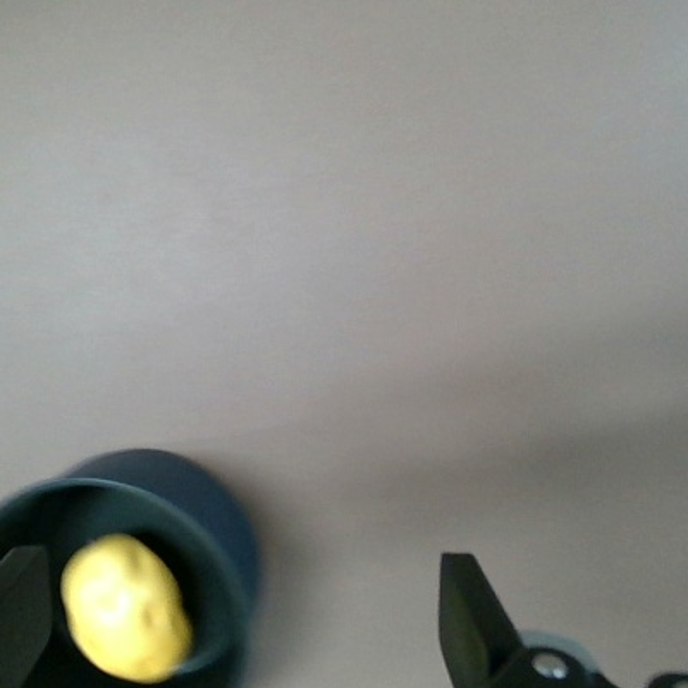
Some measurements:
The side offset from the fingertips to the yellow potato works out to 0.080 m to the left.
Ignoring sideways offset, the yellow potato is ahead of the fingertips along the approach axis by 0.199 m.
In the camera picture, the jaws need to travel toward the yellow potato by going down.
